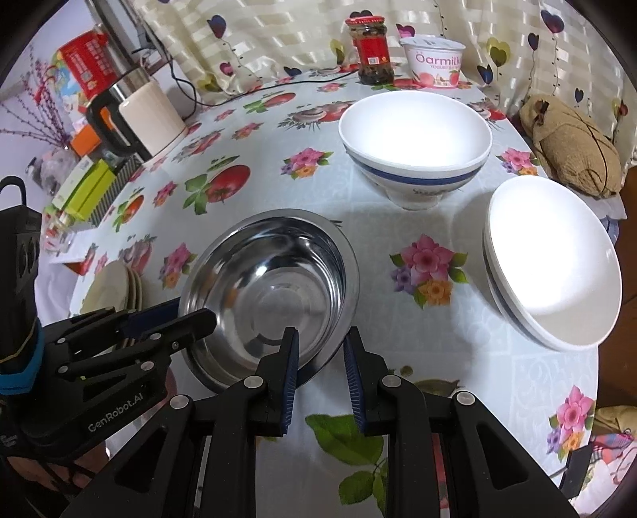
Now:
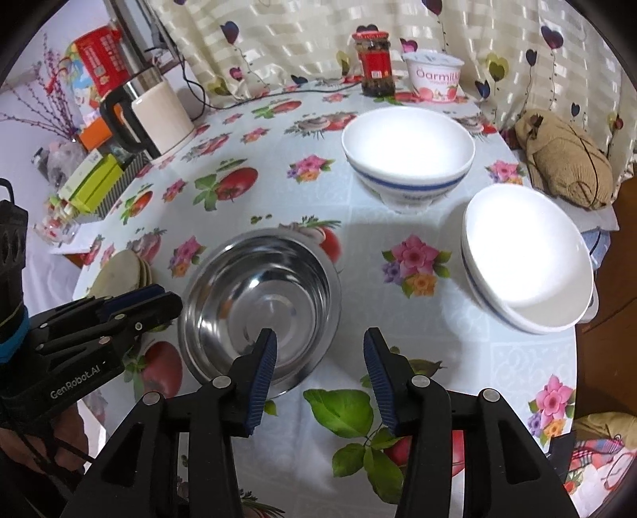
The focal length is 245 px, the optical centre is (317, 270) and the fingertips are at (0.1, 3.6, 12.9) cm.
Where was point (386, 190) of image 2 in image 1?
[393, 185]
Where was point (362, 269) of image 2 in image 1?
[368, 277]
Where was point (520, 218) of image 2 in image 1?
[544, 214]
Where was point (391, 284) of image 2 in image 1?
[401, 293]
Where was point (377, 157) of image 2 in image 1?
[380, 147]
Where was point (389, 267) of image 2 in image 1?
[399, 273]
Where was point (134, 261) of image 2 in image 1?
[123, 273]
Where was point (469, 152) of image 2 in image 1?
[486, 140]
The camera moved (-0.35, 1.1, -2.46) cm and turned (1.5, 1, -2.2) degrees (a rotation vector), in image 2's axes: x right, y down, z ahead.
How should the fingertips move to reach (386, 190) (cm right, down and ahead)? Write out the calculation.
Same point in image 1: (393, 185)
Lens distortion: small
With the camera's turn undone = (393, 185) rotated by (-1.5, -1, 2.2) degrees = (391, 195)
Disparity in x = 391 - 386 = 5 px, too small to triangulate
Depth ≈ 16.8 cm
Right of the camera ≈ 5.0 cm
Down from the camera ≈ -5.9 cm
Offset = (right, down, depth) - fingertips = (5.0, -5.9, 16.8) - (0.1, 3.6, 12.9) = (4.9, -9.5, 3.9) cm
If I closed now, would that point be between the fingertips? no
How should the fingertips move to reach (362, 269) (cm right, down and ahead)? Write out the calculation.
Same point in image 1: (368, 277)
Lens distortion: small
With the camera's turn undone = (368, 277) rotated by (-1.5, -1, 2.2) degrees = (363, 285)
Disparity in y = 285 - 269 = 16 px
Pixels from centre = 285 - 270 = 15 px
Depth = (focal length × move down - pixels from centre × move ahead) / disparity = (245 × 1.1 - 15 × (-2.46)) / 16 = (269.5 - (-36.9)) / 16 = 306.4 / 16 = 19.1 cm
Right of the camera = (x - centre x) × depth / focal length = (362 - 317) × 19.1 / 245 = 3.5 cm
Down from the camera = (y - centre y) × depth / focal length = (269 - 270) × 19.1 / 245 = -0.1 cm
Offset = (right, down, depth) - fingertips = (3.5, -0.1, 19.1) - (0.1, 3.6, 12.9) = (3.4, -3.7, 6.2) cm
If I closed now, would that point be between the fingertips? no
